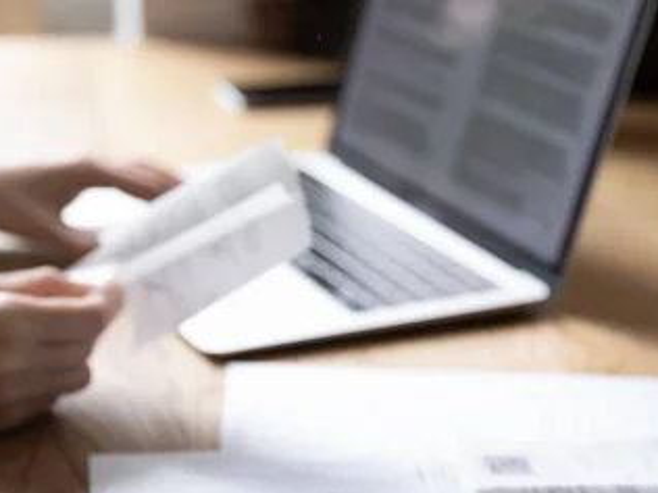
Along the viewing direction, how far away is the laptop keyboard seen at [373, 256]?

About 47 inches.

